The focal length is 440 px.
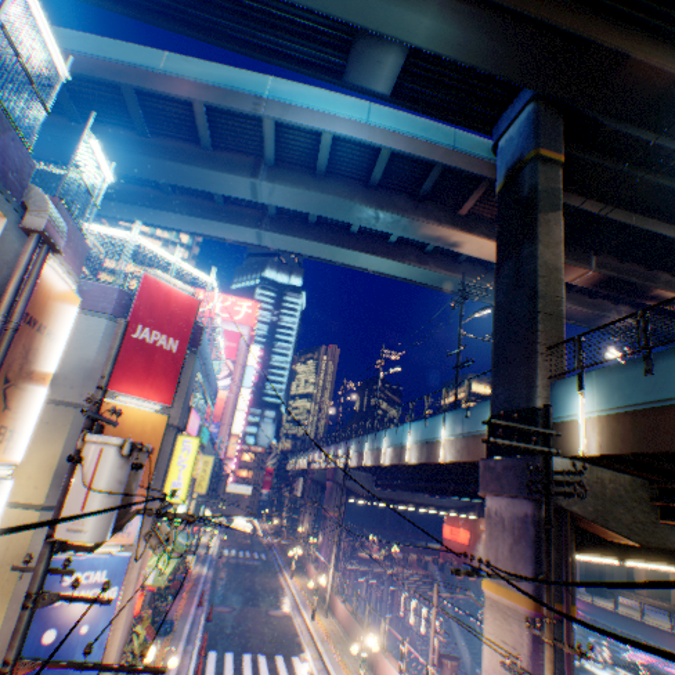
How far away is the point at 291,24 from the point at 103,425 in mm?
18765

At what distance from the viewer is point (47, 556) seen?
7.77m

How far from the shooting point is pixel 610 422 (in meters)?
12.3

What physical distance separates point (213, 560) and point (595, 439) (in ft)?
121

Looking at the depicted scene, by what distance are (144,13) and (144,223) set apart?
17368 mm

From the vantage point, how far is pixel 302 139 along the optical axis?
2398 cm

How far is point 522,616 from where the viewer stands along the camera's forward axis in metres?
13.3

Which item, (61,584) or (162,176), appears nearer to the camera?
(61,584)

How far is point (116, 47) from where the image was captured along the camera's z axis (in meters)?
22.8

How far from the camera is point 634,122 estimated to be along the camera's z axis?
18798 millimetres

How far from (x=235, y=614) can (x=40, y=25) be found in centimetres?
2781

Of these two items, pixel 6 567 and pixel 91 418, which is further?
pixel 6 567

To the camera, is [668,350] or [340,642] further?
[340,642]

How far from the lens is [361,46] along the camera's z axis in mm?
19172

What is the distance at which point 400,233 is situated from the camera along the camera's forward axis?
28.0 m

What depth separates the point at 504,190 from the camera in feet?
66.2

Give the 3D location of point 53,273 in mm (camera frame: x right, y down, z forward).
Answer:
(-6489, -1495, 10486)

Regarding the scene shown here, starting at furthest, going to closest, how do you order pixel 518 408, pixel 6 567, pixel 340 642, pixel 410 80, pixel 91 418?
pixel 340 642, pixel 410 80, pixel 518 408, pixel 6 567, pixel 91 418

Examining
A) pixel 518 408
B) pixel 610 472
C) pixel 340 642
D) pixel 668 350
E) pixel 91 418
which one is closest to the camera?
pixel 91 418

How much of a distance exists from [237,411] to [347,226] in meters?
43.4

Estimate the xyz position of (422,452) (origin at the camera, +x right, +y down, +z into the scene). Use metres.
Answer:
(4.91, 6.55, 25.14)

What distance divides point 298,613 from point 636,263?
105 feet

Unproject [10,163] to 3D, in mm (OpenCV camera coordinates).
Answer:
(-6036, -3233, 8476)
